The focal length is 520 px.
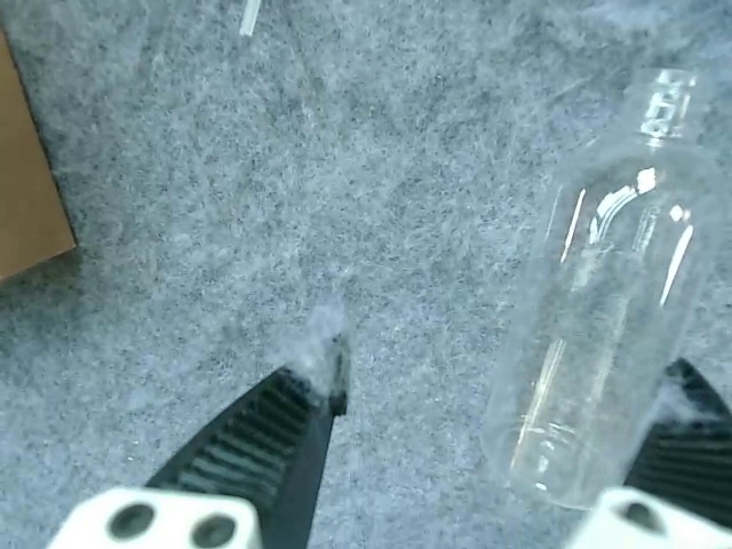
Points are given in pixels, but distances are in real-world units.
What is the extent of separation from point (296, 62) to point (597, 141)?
0.087 m

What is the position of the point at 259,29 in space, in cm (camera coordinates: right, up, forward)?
(-3.0, 6.9, 14.6)

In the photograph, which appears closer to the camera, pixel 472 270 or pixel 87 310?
pixel 472 270

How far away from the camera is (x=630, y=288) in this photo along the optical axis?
15.6 cm

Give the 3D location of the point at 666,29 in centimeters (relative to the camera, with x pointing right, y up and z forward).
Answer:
(7.8, 6.3, 13.3)

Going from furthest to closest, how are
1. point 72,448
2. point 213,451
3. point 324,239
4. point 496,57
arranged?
point 72,448 → point 324,239 → point 496,57 → point 213,451

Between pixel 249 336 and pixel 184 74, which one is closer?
pixel 184 74

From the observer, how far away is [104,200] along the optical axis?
168 mm

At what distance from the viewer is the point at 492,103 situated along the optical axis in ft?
0.473

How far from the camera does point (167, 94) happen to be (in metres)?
0.155

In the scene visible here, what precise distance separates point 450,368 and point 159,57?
0.430ft

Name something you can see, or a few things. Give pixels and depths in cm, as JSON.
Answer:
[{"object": "bottle", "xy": [601, 309], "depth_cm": 15.9}]

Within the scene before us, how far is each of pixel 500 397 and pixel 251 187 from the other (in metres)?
0.107

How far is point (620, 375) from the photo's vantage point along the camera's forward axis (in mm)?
166

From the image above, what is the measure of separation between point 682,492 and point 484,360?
9.0 cm

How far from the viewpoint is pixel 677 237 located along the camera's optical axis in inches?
5.90

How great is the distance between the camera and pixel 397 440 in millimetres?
184

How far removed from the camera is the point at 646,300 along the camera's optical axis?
0.157m
